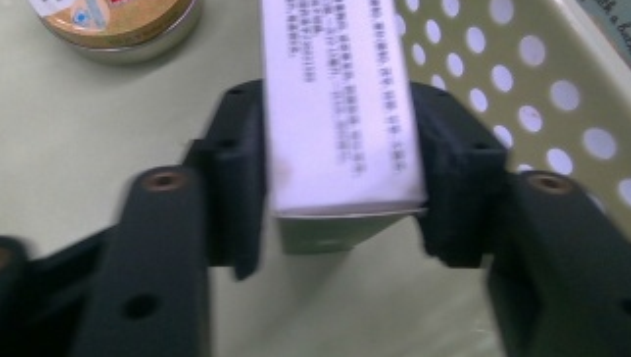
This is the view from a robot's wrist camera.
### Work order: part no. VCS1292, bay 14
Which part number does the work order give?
VCS1292

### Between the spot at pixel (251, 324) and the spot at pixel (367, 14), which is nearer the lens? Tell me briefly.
The spot at pixel (367, 14).

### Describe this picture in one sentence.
A black two-fingered gripper is holding a small white box with dark printed text above a pale surface, with other items near the top edge.

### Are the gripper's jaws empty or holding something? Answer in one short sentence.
The jaws are holding something.

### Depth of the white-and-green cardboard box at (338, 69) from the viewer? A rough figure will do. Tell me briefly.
Its depth is about 77 mm.

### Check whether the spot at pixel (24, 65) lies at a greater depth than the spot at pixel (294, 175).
yep

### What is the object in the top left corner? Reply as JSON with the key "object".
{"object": "round tin"}

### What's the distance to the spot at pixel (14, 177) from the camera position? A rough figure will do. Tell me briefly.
166 mm or so.

